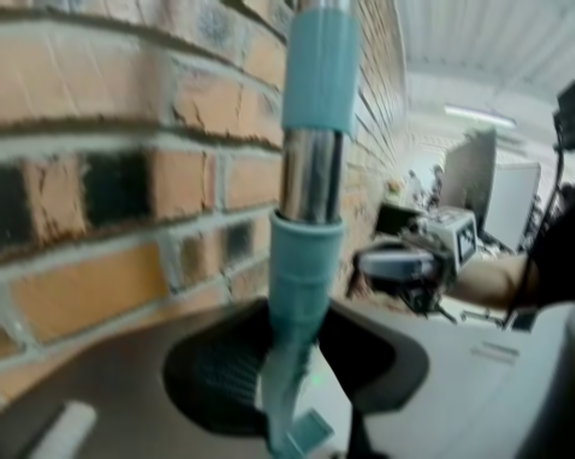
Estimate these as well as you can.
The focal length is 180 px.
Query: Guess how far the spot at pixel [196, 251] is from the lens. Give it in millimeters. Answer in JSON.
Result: {"value_mm": 149}
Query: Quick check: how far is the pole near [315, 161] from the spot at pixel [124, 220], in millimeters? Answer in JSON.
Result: {"value_mm": 121}
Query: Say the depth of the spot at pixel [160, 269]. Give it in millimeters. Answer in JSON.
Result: {"value_mm": 125}
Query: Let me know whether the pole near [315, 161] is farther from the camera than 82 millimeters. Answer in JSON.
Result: {"value": false}
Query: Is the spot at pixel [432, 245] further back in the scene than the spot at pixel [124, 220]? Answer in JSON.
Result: {"value": true}
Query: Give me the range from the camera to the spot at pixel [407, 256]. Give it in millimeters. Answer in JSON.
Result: {"value_mm": 204}
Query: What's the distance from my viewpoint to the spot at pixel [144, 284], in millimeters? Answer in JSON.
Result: {"value_mm": 116}
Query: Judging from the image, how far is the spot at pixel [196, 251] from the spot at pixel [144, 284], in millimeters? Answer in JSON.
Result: {"value_mm": 49}
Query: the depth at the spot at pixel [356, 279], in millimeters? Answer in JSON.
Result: {"value_mm": 940}
